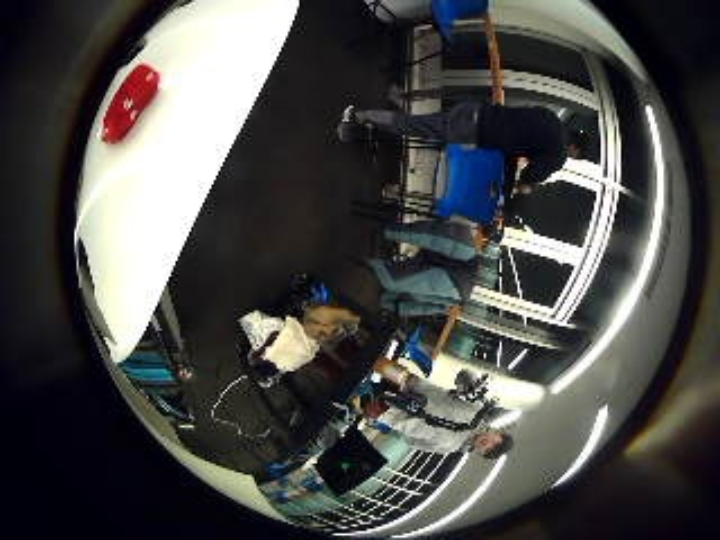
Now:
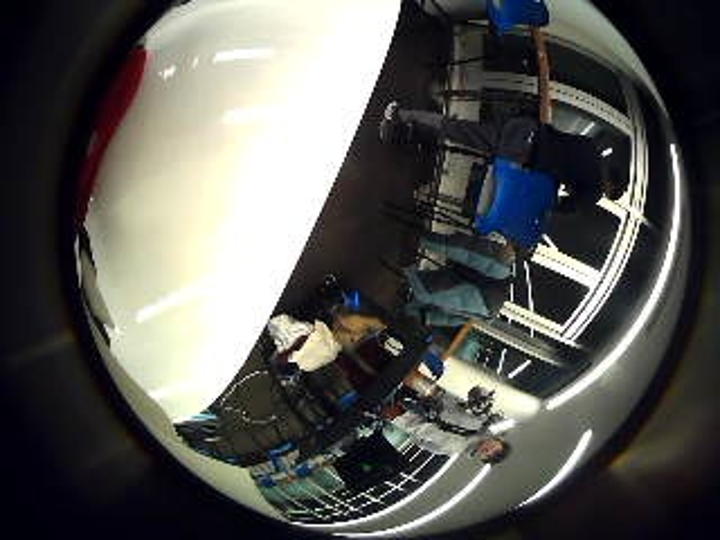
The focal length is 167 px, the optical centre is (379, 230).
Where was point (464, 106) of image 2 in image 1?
[426, 105]
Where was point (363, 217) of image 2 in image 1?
[329, 215]
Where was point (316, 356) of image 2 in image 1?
[291, 353]
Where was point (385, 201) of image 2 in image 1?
[351, 200]
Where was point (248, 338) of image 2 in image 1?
[178, 240]
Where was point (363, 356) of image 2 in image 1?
[344, 356]
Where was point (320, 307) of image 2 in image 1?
[292, 303]
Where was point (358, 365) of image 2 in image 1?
[337, 364]
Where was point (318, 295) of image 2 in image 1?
[291, 295]
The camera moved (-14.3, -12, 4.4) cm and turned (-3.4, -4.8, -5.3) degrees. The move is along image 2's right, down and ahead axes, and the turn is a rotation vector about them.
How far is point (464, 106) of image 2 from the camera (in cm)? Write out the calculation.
In image 1: (426, 105)
Lens distortion: too large to triangulate
Depth by eye ~ 159.7 cm
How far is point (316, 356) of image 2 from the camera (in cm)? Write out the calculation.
In image 1: (291, 353)
Lens distortion: too large to triangulate
Depth by eye ~ 85.0 cm
